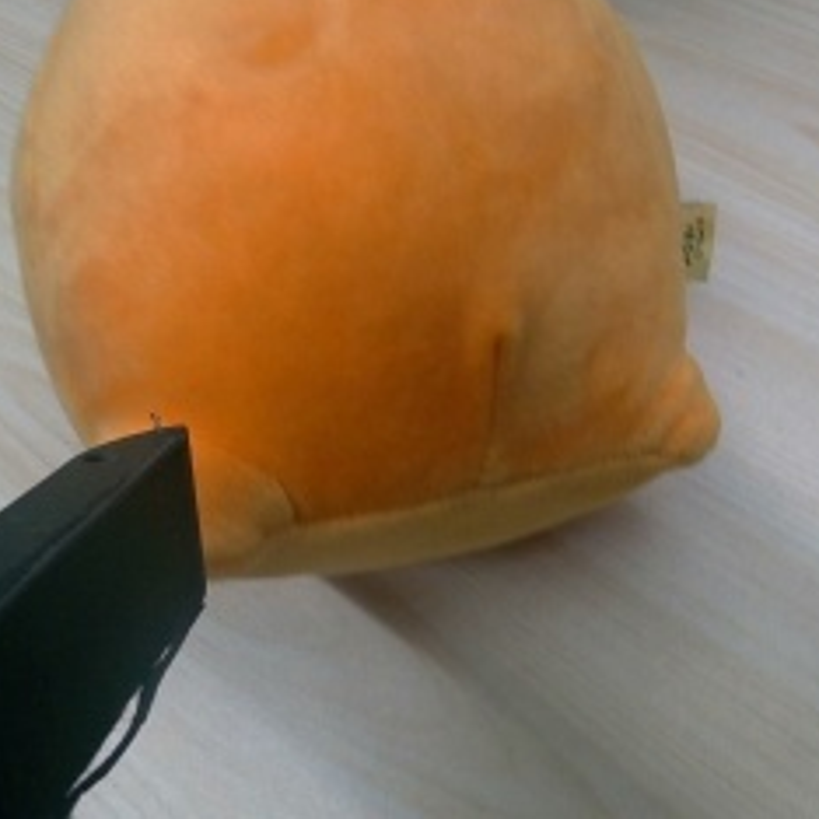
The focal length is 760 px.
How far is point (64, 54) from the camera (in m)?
0.104
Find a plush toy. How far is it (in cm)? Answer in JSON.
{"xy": [348, 197], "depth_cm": 10.7}
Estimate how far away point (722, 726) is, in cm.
16.3
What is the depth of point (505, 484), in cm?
13.3
